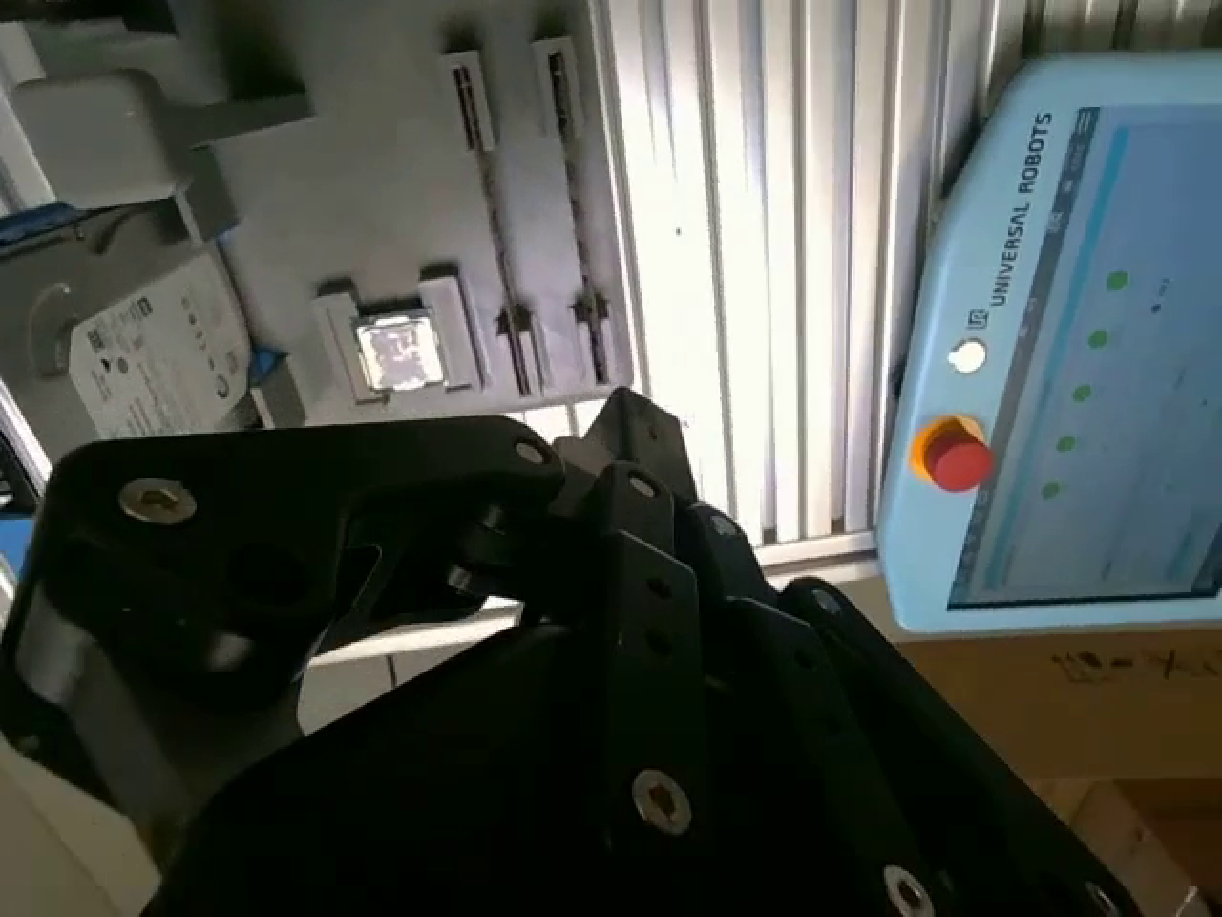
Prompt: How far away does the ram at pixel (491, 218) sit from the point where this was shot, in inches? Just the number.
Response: 13

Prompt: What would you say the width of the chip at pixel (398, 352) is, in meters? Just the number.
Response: 0.04

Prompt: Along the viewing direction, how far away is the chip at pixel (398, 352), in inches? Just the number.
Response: 13

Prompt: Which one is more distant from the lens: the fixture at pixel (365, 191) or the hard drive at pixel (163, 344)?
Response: fixture

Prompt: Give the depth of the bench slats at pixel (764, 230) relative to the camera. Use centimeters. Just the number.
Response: 35

